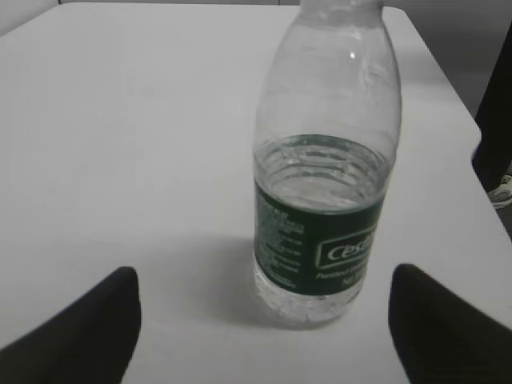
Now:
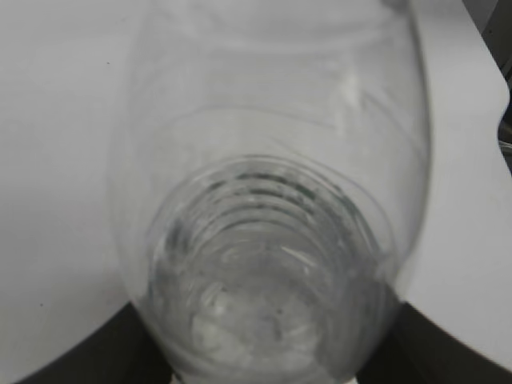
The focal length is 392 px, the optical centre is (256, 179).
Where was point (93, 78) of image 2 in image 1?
[173, 122]
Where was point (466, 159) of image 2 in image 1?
[449, 175]
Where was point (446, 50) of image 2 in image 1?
[433, 108]
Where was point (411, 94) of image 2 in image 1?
[408, 136]
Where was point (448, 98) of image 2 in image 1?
[435, 138]
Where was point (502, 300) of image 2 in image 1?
[475, 256]
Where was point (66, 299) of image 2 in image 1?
[167, 247]
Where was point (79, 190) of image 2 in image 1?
[169, 186]
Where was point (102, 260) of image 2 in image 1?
[189, 227]
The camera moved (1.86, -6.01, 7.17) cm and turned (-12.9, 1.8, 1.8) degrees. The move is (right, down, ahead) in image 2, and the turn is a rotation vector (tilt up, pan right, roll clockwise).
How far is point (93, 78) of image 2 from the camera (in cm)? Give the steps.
In image 1: (173, 122)
Lens distortion: small
Corrected for the turn = (173, 122) rotated by (12.9, -1.8, -1.8) degrees = (151, 29)
Parallax in x = 151 − 93 = 58 px
Pixels from centre = 151 − 256 = -105 px
Depth = (focal length × move right − pixels from centre × move ahead) ÷ parallax = (392 × 1.86 − (-105) × 7.17) ÷ 58 = (729.12 − (-752.85)) ÷ 58 = 1481.97 ÷ 58 = 25.6 cm
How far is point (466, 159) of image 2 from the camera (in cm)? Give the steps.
In image 1: (449, 175)
Lens distortion: small
Corrected for the turn = (449, 175) rotated by (12.9, -1.8, -1.8) degrees = (438, 80)
Parallax in y = 80 − 159 = -79 px
Pixels from centre = 80 − 179 = -99 px
Depth = (focal length × move down − pixels from centre × move ahead) ÷ parallax = (392 × (-6.01) − (-99) × 7.17) ÷ (-79) = (-2355.92 − (-709.83)) ÷ (-79) = -1646.09 ÷ (-79) = 20.8 cm
